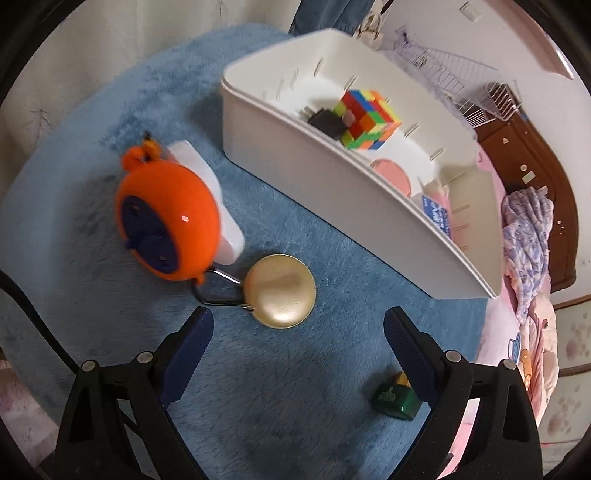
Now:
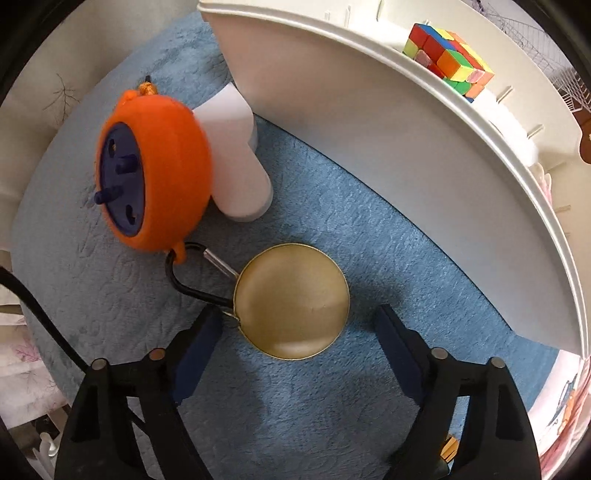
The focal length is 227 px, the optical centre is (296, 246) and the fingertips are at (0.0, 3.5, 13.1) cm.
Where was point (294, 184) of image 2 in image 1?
[268, 214]
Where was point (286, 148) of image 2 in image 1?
[259, 190]
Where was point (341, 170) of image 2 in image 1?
[295, 204]
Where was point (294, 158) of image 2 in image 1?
[265, 197]
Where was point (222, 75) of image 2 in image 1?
[202, 126]
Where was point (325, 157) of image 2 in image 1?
[285, 195]
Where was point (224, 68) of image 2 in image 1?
[202, 120]
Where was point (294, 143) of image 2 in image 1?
[264, 187]
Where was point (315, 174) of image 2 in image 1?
[280, 207]
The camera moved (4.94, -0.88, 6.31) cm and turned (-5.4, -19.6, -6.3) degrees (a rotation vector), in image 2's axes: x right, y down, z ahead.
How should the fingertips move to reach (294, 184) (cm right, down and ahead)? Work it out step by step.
In image 1: (268, 214)
Lens distortion: small
Without the rotation = (268, 214) rotated by (5.4, 19.6, 6.3) degrees = (352, 192)
Disparity in x = 352 - 294 = 58 px
Pixels from centre = 352 - 296 = 56 px
Depth = (focal length * move right - pixels from centre * move ahead) / disparity = (227 * 4.94 - 56 * 6.31) / 58 = (1121.38 - 353.36) / 58 = 768.02 / 58 = 13.2 cm
Right of the camera = (x - centre x) * depth / focal length = (294 - 296) * 13.2 / 227 = -0.1 cm
Down from the camera = (y - centre y) * depth / focal length = (184 - 246) * 13.2 / 227 = -3.6 cm
Offset = (right, down, depth) - fingertips = (-0.1, -3.6, 13.2) - (0.0, 3.5, 13.1) = (-0.1, -7.1, 0.1) cm
Would closing now pinch that exact spot? no
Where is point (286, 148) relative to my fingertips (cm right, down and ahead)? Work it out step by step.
In image 1: (259, 190)
Lens distortion: small
Without the rotation = (259, 190) rotated by (5.4, 19.6, 6.3) degrees = (345, 166)
Disparity in x = 345 - 286 = 59 px
Pixels from centre = 345 - 296 = 49 px
Depth = (focal length * move right - pixels from centre * move ahead) / disparity = (227 * 4.94 - 49 * 6.31) / 59 = (1121.38 - 309.19) / 59 = 812.19 / 59 = 13.8 cm
Right of the camera ≈ -0.6 cm
Down from the camera ≈ -6.3 cm
Offset = (right, down, depth) - fingertips = (-0.6, -6.3, 13.8) - (0.0, 3.5, 13.1) = (-0.6, -9.8, 0.7) cm
Would closing now pinch that exact spot? no
